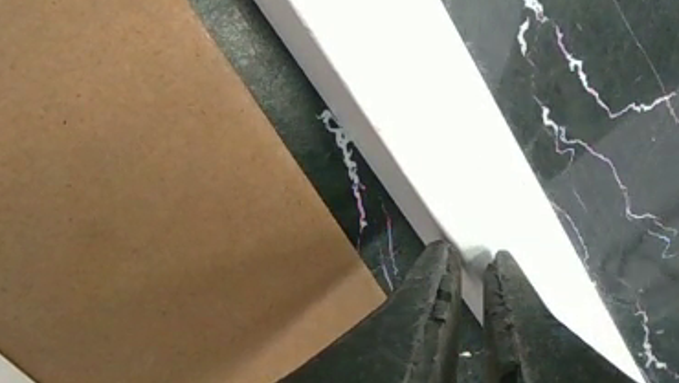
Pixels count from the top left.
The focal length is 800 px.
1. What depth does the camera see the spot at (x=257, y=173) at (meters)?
Estimated at 0.149 meters.
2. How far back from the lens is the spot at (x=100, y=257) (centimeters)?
The depth is 14.3 centimeters.
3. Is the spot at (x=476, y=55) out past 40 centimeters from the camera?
No
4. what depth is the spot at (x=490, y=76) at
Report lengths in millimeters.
About 163 millimeters from the camera.
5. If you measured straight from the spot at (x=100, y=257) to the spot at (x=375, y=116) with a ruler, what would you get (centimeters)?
Close to 5.3 centimeters.
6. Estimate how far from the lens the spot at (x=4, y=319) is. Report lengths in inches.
5.5 inches from the camera.
